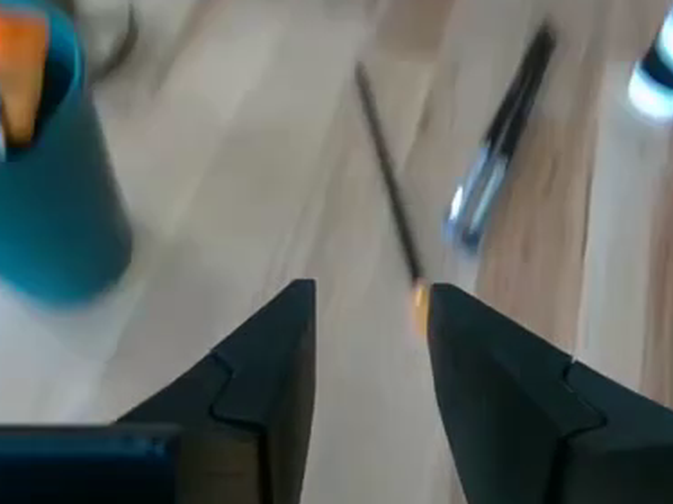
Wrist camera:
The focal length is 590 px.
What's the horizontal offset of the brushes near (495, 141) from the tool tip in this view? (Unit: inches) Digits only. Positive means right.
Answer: 3.0
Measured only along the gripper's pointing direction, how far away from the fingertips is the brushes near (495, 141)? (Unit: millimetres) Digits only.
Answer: 188
